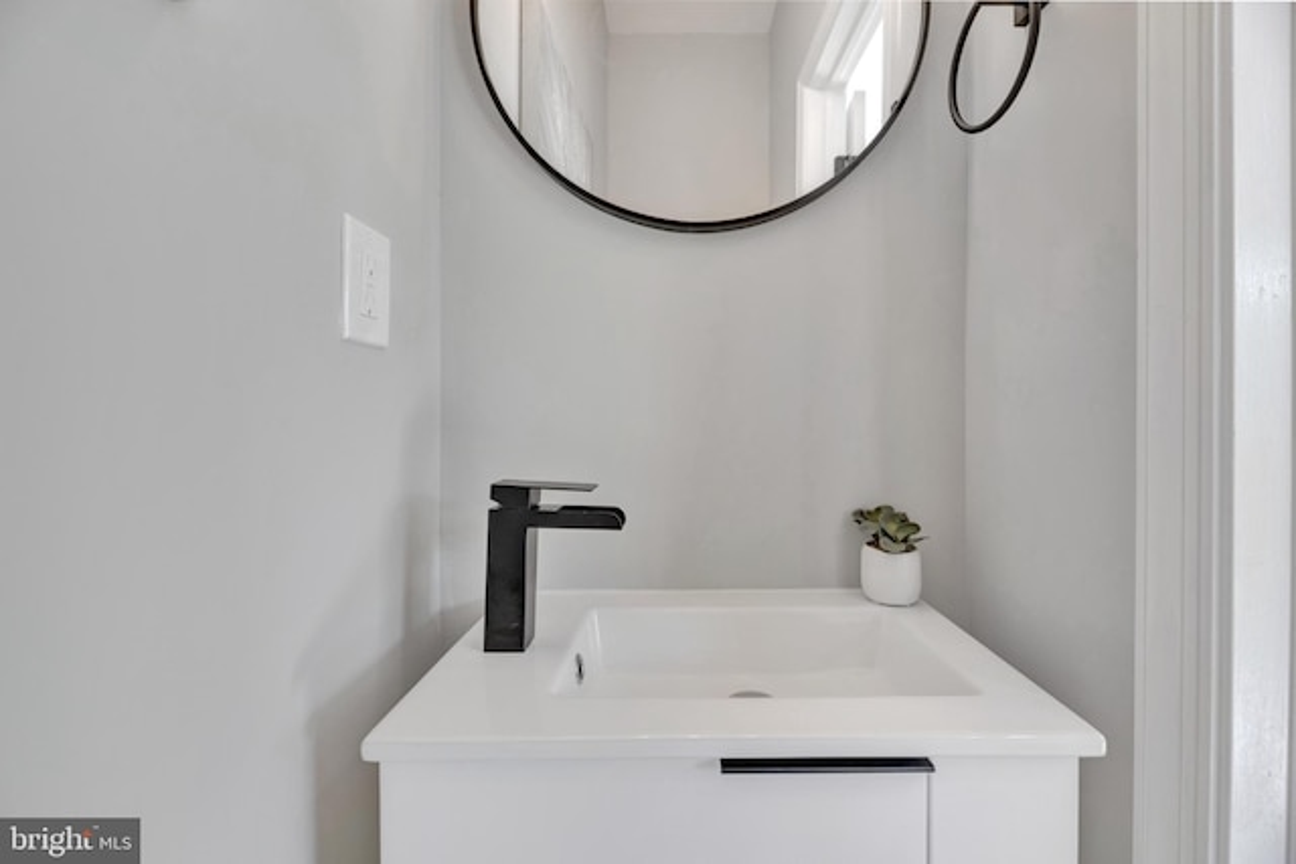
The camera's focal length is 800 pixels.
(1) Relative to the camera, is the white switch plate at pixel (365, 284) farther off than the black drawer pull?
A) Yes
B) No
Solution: A) Yes
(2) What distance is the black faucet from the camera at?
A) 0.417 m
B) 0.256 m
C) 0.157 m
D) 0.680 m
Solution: D) 0.680 m
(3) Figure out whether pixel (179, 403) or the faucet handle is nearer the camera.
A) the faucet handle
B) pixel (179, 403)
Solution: B) pixel (179, 403)
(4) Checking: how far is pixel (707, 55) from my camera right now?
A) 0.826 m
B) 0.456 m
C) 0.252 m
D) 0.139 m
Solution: A) 0.826 m
